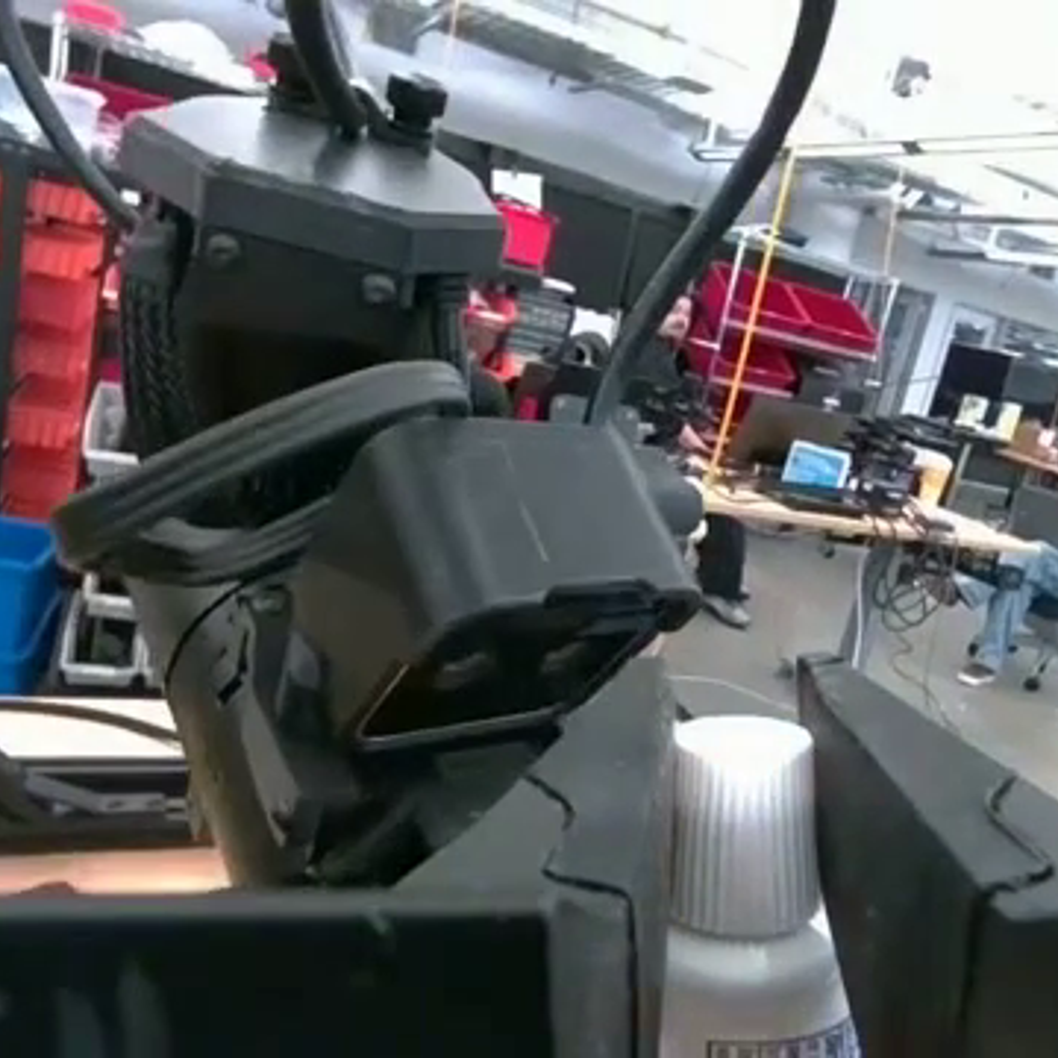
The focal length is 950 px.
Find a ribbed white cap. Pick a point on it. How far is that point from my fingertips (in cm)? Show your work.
Where the fingertips would meet: at (728, 697), depth: about 10.9 cm
Ribbed white cap: at (745, 877), depth: about 8.9 cm
Forward = object depth - fingertip depth = 8.9 - 10.9 = -2.0 cm
Right of the fingertips: about 0.0 cm
Down from the fingertips: about 1.4 cm
Total distance = sqrt(forward^2 + right^2 + down^2) = sqrt((-2.0)^2 + 0.0^2 + 1.4^2) = 2.4 cm
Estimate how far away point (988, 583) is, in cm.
378.8
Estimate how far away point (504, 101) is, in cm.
516.2
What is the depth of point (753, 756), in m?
0.094
